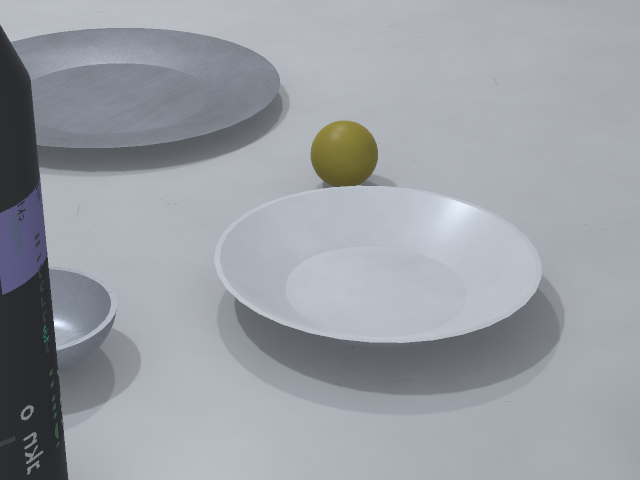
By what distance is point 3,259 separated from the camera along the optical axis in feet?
1.396

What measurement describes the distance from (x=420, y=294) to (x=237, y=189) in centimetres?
17.2

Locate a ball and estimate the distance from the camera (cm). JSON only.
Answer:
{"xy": [344, 154], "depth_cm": 76.4}

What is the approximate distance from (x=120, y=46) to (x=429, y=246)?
0.393 meters

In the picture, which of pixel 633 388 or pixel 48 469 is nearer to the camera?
pixel 48 469

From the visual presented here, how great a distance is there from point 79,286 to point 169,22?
0.499 meters

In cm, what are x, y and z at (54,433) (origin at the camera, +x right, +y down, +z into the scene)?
(-10.3, 7.5, 48.0)

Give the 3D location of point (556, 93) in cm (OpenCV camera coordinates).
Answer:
(18.0, -11.2, 94.8)

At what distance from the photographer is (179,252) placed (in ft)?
2.332

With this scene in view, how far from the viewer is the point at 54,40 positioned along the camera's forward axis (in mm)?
991

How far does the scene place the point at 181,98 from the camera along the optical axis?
91.2 cm

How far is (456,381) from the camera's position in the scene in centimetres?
60.0

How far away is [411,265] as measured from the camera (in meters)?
0.694

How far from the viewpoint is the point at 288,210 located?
0.715 metres

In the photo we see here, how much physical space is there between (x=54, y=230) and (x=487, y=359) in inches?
10.76

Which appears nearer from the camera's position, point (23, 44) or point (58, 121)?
point (58, 121)

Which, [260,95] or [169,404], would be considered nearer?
[169,404]

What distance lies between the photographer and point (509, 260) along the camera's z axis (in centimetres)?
67.3
